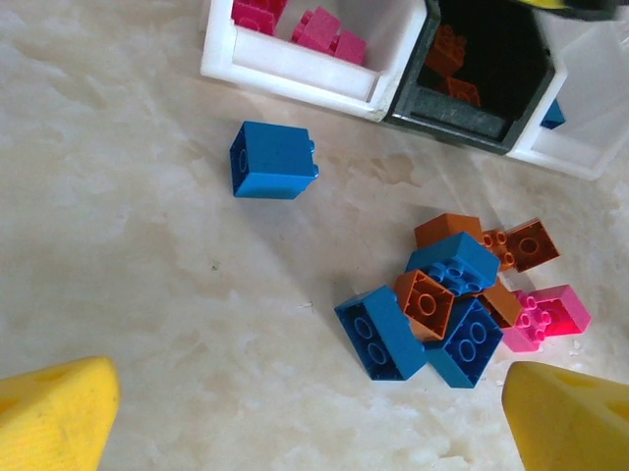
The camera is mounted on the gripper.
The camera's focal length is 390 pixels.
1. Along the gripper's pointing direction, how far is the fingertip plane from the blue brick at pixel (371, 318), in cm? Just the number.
9.5
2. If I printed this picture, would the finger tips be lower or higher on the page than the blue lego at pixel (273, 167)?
lower
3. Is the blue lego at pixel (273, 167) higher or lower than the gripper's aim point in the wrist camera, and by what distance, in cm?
1.6 up
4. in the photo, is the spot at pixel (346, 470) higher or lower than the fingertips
lower
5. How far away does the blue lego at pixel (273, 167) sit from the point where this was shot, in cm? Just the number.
20.5
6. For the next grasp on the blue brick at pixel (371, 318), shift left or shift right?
right
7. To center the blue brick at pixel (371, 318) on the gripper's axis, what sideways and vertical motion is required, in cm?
3.2 right, then 5.5 down
